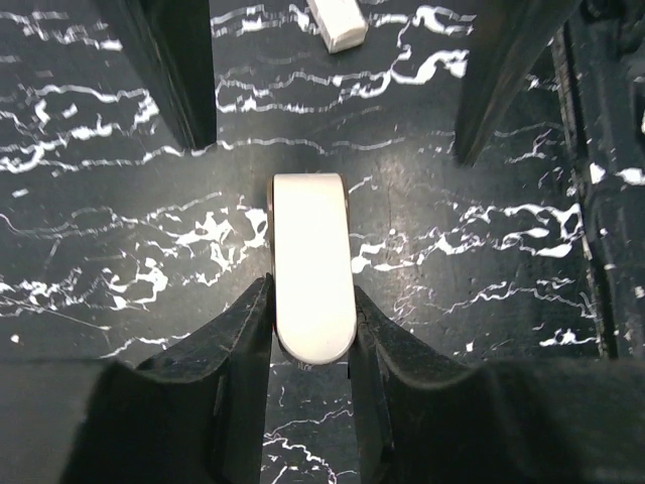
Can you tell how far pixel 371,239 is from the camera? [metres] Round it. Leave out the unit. 0.29
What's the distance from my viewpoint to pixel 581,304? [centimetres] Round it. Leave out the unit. 29
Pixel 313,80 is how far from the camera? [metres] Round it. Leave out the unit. 0.30
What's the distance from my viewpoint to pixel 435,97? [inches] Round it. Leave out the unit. 12
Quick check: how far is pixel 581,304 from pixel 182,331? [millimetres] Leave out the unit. 288
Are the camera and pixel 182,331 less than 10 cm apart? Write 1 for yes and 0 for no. 0
